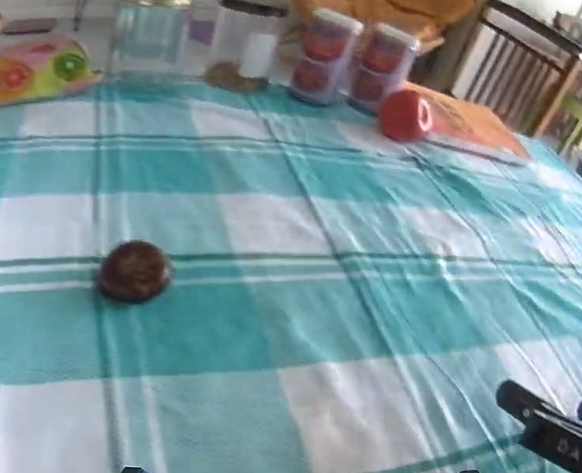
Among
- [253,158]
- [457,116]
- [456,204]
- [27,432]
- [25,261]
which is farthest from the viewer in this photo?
[457,116]

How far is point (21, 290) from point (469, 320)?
0.33 meters

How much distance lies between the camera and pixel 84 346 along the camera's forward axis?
0.822 ft

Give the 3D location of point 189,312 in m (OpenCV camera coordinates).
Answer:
(-0.062, 0.045, 0.291)

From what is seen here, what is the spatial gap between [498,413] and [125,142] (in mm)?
386

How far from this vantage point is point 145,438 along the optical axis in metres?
0.22

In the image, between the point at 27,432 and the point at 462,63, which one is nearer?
the point at 27,432

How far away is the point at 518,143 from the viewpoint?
70.0cm

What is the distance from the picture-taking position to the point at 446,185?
0.54 m

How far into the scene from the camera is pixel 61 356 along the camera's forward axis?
0.788ft

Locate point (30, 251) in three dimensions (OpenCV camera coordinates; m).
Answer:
(-0.175, 0.002, 0.294)

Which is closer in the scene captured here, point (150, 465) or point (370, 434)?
point (150, 465)

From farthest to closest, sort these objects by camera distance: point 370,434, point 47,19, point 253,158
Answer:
point 47,19
point 253,158
point 370,434

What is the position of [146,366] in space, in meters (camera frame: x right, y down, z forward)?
(-0.081, 0.069, 0.252)

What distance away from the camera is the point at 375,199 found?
462 millimetres

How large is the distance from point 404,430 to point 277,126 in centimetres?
36.2

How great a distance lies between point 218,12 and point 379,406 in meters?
0.49

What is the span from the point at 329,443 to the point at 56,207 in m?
0.26

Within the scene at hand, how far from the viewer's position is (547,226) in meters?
0.55

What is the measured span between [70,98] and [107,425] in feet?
1.27

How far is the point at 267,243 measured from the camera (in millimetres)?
363

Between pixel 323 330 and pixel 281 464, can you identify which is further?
pixel 323 330

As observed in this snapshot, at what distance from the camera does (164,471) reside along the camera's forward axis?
20.7 centimetres
